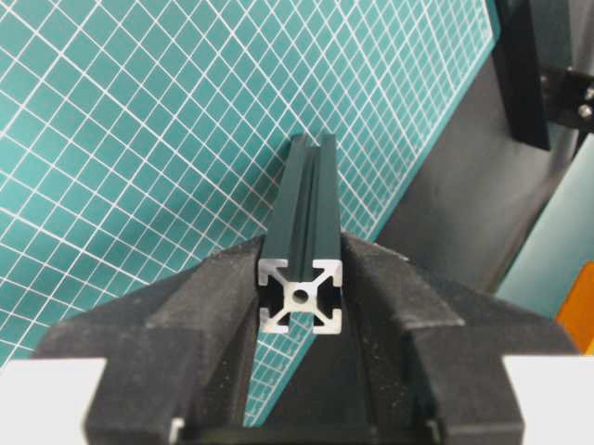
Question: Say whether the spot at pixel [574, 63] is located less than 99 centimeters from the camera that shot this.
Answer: yes

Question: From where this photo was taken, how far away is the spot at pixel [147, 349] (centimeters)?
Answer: I'd say 8 centimeters.

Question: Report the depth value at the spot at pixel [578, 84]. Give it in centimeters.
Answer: Close to 46 centimeters.

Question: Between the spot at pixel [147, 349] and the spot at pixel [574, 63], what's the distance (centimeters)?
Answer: It comes to 49 centimeters.

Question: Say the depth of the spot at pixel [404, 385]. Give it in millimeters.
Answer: About 94 millimeters from the camera.

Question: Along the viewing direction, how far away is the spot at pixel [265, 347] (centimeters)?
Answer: It's roughly 32 centimeters from the lens.

